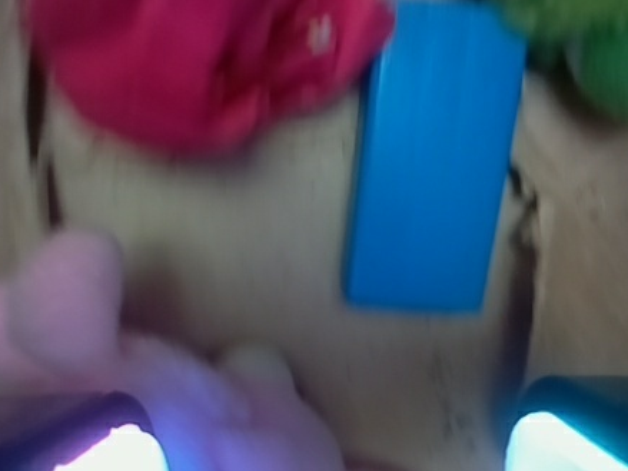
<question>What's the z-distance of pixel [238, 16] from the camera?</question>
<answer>6 cm</answer>
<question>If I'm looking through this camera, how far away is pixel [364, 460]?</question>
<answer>10 cm</answer>
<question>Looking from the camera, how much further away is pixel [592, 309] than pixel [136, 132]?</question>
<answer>3 cm</answer>
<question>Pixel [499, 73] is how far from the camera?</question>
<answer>8 cm</answer>
